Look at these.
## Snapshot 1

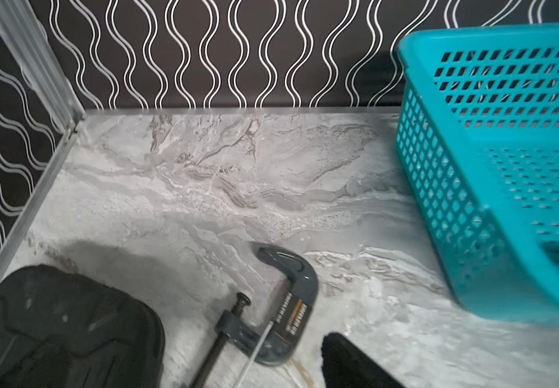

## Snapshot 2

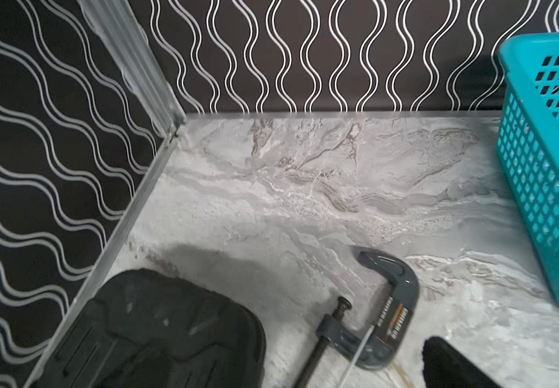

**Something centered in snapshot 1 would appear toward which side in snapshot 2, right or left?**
Right.

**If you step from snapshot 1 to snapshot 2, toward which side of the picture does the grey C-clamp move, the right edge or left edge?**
Right edge.

